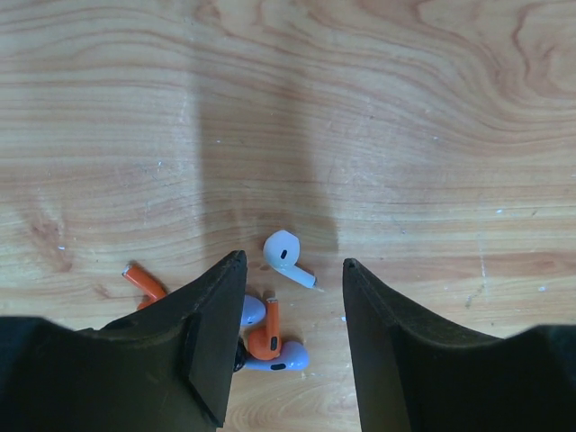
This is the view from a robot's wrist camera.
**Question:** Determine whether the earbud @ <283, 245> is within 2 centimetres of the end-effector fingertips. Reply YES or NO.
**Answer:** YES.

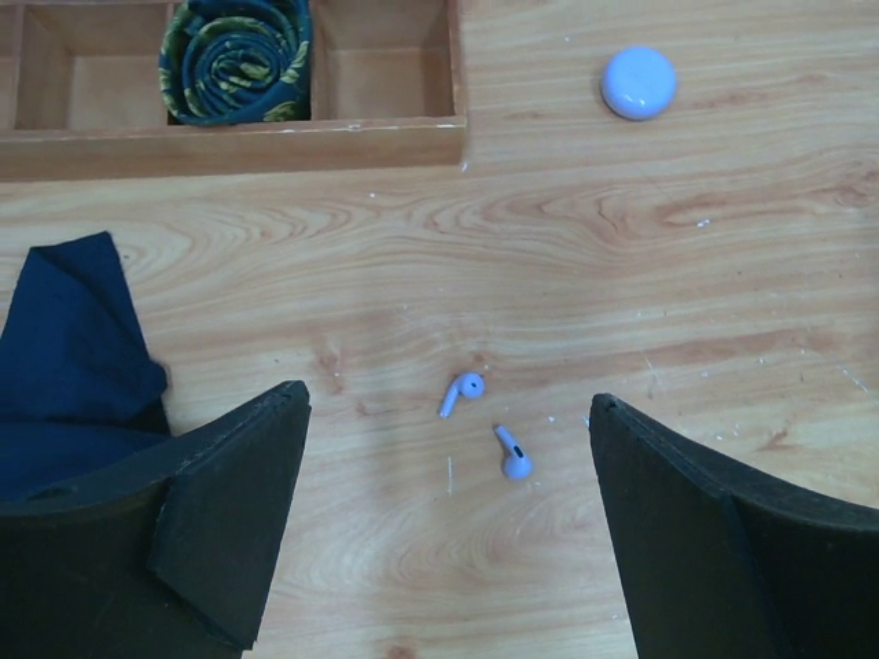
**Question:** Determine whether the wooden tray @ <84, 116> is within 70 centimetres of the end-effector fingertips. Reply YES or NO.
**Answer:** YES.

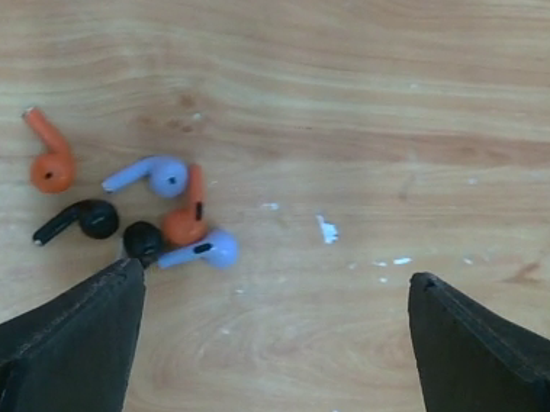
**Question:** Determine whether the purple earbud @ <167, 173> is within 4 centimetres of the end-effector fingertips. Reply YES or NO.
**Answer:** NO.

